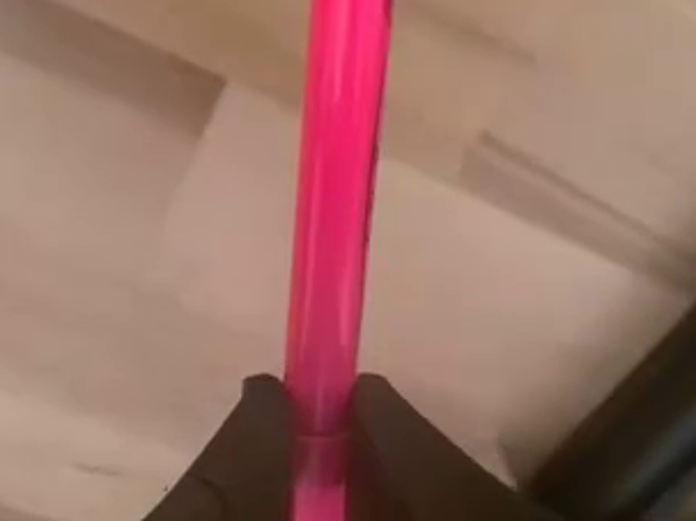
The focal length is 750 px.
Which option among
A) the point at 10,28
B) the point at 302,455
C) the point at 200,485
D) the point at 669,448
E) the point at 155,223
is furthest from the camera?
the point at 669,448

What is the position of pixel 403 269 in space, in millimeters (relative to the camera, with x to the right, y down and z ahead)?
(11, 2, 167)

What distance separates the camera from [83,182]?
0.483 feet

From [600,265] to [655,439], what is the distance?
0.145 feet

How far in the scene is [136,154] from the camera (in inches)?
5.74

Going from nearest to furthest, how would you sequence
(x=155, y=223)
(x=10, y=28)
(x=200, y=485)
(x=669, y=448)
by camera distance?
(x=200, y=485), (x=10, y=28), (x=155, y=223), (x=669, y=448)

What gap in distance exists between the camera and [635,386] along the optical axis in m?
0.189

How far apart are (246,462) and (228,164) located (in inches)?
3.38

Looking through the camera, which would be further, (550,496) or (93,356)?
(550,496)

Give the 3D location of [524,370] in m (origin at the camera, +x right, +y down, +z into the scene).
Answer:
(0.041, 0.026, 0.185)

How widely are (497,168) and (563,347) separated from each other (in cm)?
5.1

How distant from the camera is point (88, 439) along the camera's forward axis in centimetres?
18.1

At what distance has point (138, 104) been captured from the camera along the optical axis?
141 mm

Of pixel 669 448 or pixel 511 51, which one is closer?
pixel 511 51

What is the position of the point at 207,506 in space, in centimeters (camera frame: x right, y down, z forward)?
(-1.3, 2.2, 6.5)

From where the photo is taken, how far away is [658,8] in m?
0.146

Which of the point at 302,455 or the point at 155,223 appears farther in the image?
the point at 155,223

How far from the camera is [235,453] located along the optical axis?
7.7 centimetres

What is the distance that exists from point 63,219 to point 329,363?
82mm

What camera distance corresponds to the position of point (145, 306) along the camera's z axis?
0.164 metres

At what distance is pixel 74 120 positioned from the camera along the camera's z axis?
5.53 inches

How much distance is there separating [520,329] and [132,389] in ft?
0.304

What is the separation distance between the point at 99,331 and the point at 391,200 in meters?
0.072
